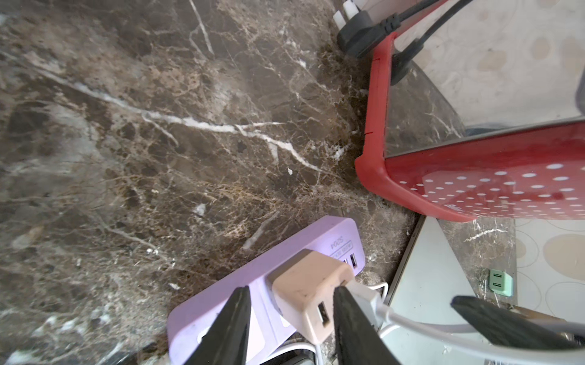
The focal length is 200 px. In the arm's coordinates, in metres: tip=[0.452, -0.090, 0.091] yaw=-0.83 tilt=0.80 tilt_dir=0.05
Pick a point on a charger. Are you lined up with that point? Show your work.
Charger: pixel (308, 300)
Spot straight below the gripper: (235, 261)
Gap right in the picture ≈ 0.014 m
Gap up in the picture ≈ -0.006 m
Picture right, in the arm's axes = (cos(yaw), sin(yaw)) = (cos(-0.83), sin(-0.83)) = (0.675, -0.738)
Picture up, in the arm's axes = (-sin(yaw), cos(yaw)) = (0.738, 0.675)
Move = gap right * picture right + gap up * picture up = 0.014 * (0.675, -0.738) + (-0.006) * (0.738, 0.675) = (0.005, -0.014) m
Goal = tip + move = (0.452, -0.090) + (0.005, -0.014) = (0.457, -0.104) m
Length of the move = sqrt(0.005^2 + (-0.014)^2) = 0.015 m
Lined up (within 0.02 m)? 0.015 < 0.02, so yes
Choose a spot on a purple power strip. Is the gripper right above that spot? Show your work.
Purple power strip: pixel (300, 240)
Spot straight below the gripper: (235, 261)
Gap right in the picture ≈ 0.048 m
Gap up in the picture ≈ 0.013 m
Picture right, in the arm's axes = (cos(yaw), sin(yaw)) = (cos(-0.83), sin(-0.83)) = (0.675, -0.738)
Picture up, in the arm's axes = (-sin(yaw), cos(yaw)) = (0.738, 0.675)
Move = gap right * picture right + gap up * picture up = 0.048 * (0.675, -0.738) + 0.013 * (0.738, 0.675) = (0.042, -0.027) m
Goal = tip + move = (0.452, -0.090) + (0.042, -0.027) = (0.494, -0.117) m
Length of the move = sqrt(0.042^2 + (-0.027)^2) = 0.050 m
Lined up (within 0.02 m)? 0.050 >= 0.02, so no
